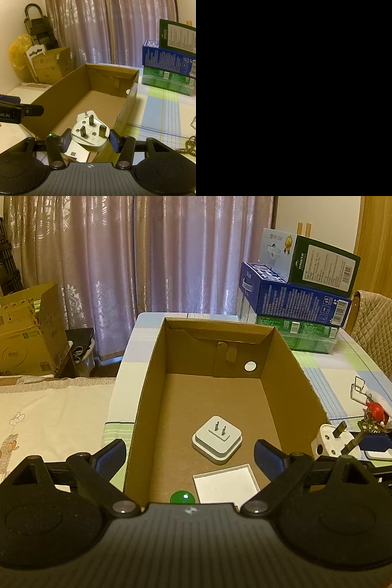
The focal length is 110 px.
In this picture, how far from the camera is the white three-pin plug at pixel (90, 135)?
12.8 cm.
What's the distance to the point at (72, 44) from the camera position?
163.3 cm.
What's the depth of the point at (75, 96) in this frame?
42.5 cm.
